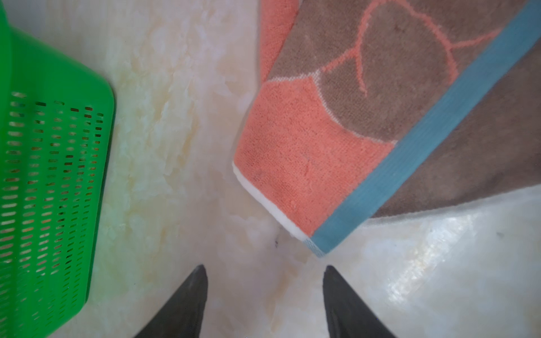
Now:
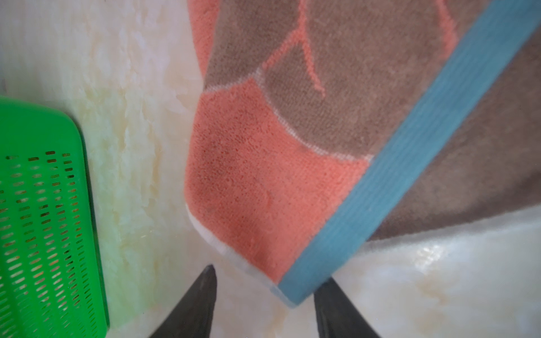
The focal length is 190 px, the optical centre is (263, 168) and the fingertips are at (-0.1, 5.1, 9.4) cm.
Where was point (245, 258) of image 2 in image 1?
[286, 215]
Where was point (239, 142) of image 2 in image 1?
[291, 123]
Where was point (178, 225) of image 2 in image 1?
[199, 195]
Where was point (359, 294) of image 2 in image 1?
[357, 265]
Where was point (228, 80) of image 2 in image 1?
[293, 74]
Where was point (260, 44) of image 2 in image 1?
[324, 53]
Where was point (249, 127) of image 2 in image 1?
[301, 113]
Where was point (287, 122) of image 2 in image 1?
[333, 112]
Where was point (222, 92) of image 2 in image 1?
[286, 82]
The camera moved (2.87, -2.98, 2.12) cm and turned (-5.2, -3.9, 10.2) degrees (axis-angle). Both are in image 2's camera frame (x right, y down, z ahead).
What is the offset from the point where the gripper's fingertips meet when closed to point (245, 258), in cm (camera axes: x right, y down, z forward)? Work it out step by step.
Match in image 1: (286, 215)
Lens distortion: small
Corrected for the turn = (286, 215) rotated by (5.2, 3.9, -10.2) degrees = (305, 192)
Disparity in y = 192 - 258 = -66 px
Pixels from centre = 192 - 168 = 24 px
Depth = (focal length * move down - pixels from centre * move ahead) / disparity = (190 * (-2.98) - 24 * 2.12) / (-66) = (-566.2 - 50.88) / (-66) = -617.08 / (-66) = 9.3 cm
Right of the camera: about -0.9 cm
Down from the camera: about 4.2 cm
From the fingertips = (right, down, depth) - fingertips = (-0.9, 4.2, 9.3) - (-0.1, 5.1, 9.4) = (-0.8, -0.9, -0.1) cm
Between the fingers? yes
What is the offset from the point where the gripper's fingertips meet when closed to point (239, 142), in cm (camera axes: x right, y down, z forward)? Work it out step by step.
Match in image 1: (291, 123)
Lens distortion: small
Corrected for the turn = (291, 123) rotated by (5.2, 3.9, -10.2) degrees = (295, 98)
Disparity in x = 295 - 239 = 56 px
Pixels from centre = 295 - 263 = 32 px
Depth = (focal length * move right - pixels from centre * move ahead) / disparity = (190 * 2.87 - 32 * 2.12) / 56 = (545.3 - 67.84) / 56 = 477.46 / 56 = 8.5 cm
Right of the camera = (x - centre x) * depth / focal length = (239 - 263) * 8.5 / 190 = -1.1 cm
Down from the camera = (y - centre y) * depth / focal length = (142 - 168) * 8.5 / 190 = -1.2 cm
From the fingertips = (right, down, depth) - fingertips = (-1.1, -1.2, 8.5) - (-0.1, 5.1, 9.4) = (-1.0, -6.3, -0.9) cm
Between the fingers? no
